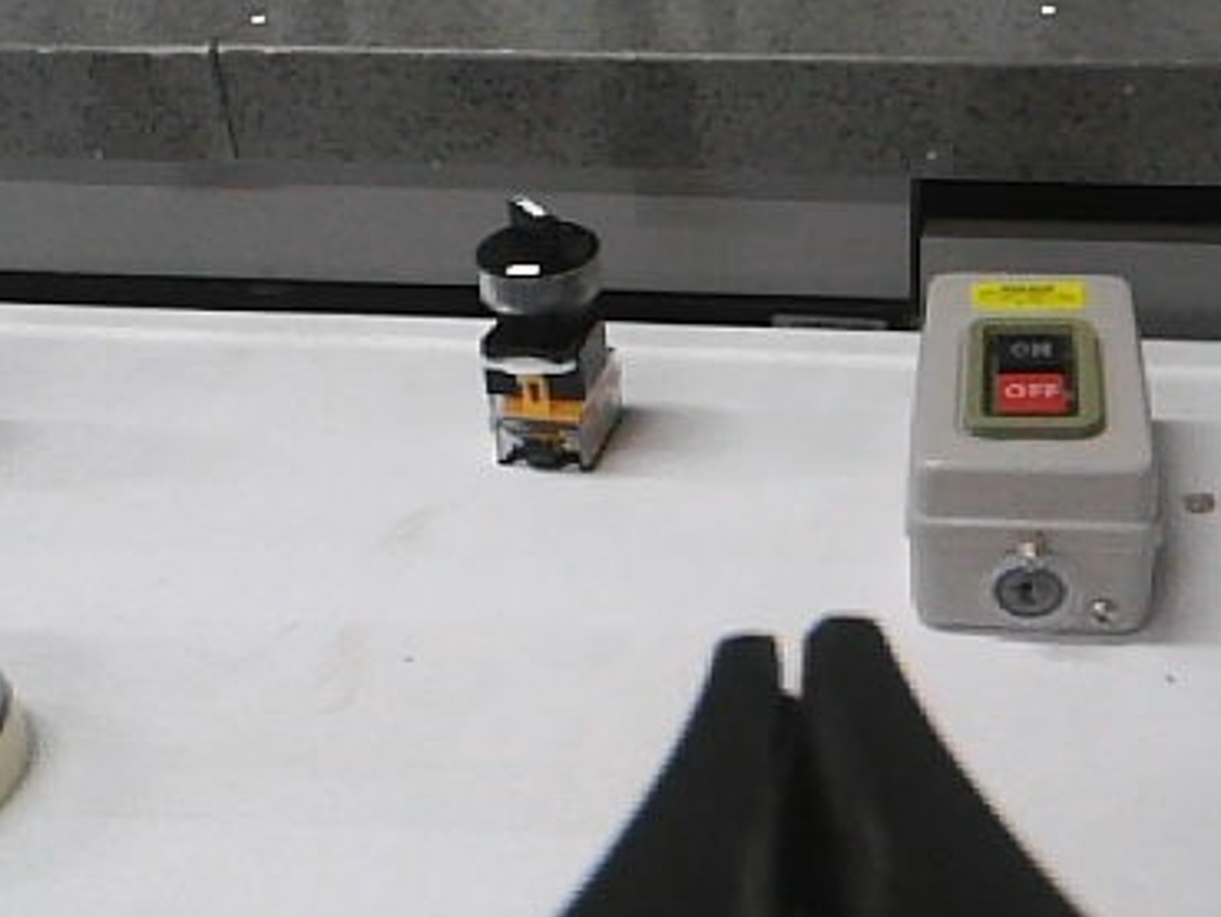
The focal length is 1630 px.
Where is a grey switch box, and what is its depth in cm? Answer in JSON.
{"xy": [1034, 501], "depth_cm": 37.5}
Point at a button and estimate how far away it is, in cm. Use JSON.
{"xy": [1017, 392], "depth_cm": 39.6}
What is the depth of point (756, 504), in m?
0.451
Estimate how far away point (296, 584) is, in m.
0.426
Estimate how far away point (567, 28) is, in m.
0.526
